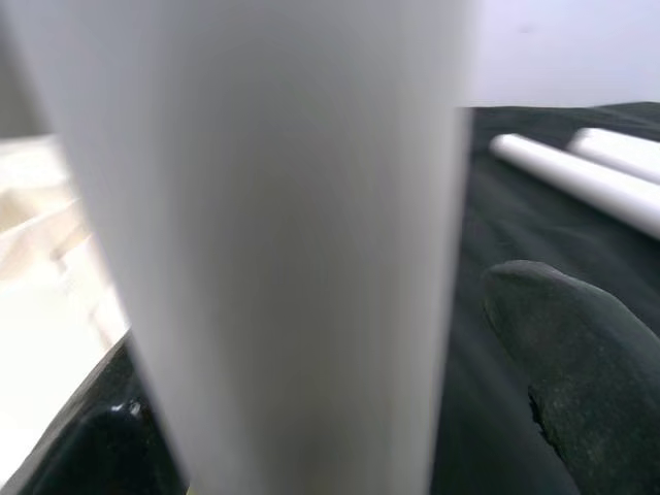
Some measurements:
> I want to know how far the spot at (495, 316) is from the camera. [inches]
About 3.4 inches.
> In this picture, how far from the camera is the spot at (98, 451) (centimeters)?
Around 5.5 centimeters.
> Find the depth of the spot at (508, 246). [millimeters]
241 millimeters, roughly.
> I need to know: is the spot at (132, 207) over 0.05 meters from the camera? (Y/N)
Y.
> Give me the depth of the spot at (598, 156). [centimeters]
I'd say 35.6 centimeters.
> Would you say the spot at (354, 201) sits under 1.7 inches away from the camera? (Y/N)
N.
